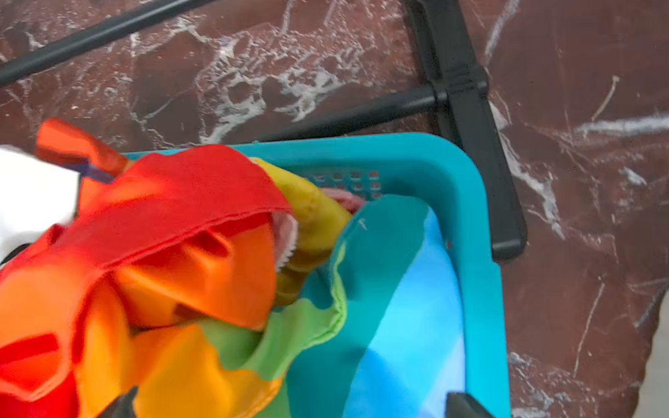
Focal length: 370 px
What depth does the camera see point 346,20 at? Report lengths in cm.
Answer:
33.9cm.
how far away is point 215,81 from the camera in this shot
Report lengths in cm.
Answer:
35.3cm.
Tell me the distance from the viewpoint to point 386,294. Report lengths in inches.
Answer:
6.9in.
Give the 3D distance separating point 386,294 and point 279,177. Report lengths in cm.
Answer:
7.5cm.
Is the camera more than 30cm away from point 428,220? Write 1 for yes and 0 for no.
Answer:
0
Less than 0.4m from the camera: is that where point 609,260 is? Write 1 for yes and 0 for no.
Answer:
1
